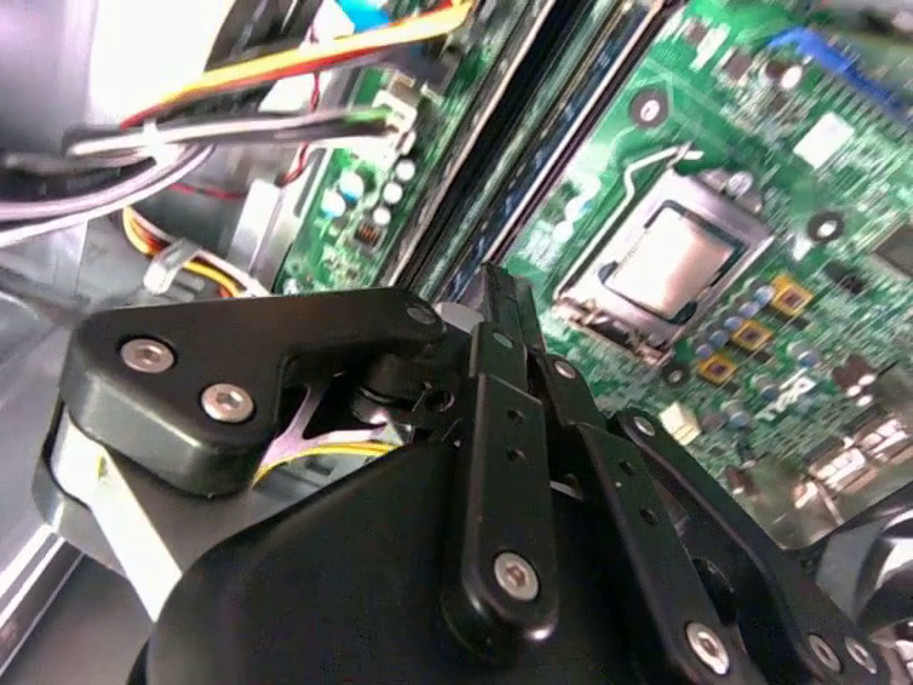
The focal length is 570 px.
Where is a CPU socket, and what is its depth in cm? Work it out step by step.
Position in the image: (651, 274)
Opposite edges: (596, 335), (723, 196)
Size in the image = sqrt((723 - 596)^2 + (335 - 196)^2) = 188 px
Actual size: about 6.5 cm
Distance from the camera = focal length * actual size / size in the image = 570 * 6.5 / 188 = 19.7 cm
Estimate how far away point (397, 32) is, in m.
0.127
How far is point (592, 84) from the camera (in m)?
0.166
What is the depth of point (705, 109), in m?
0.170
